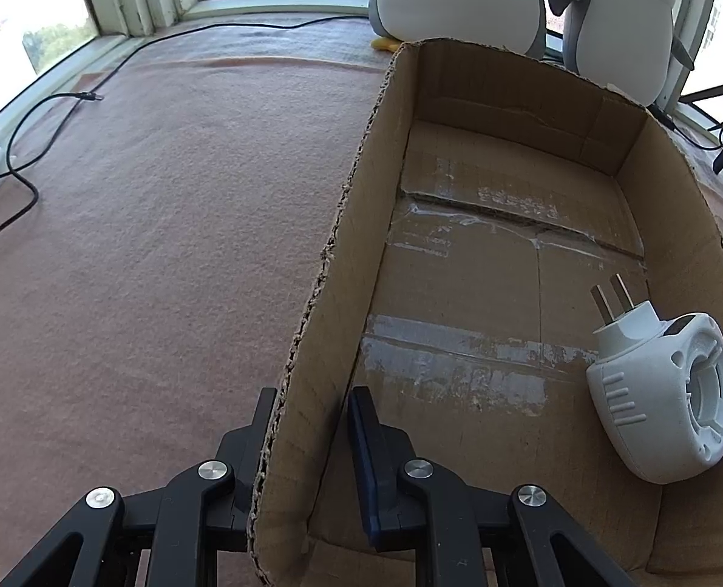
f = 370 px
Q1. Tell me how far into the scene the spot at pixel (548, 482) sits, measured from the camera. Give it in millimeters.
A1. 117 millimeters

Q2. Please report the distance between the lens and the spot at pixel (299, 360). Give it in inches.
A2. 3.1 inches

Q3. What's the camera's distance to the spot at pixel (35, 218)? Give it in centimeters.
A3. 18.3 centimeters

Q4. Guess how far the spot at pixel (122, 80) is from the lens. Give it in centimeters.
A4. 29.1 centimeters

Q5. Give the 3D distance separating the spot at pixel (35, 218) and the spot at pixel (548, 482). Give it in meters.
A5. 0.329 meters

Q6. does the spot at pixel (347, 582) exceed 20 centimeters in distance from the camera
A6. nope

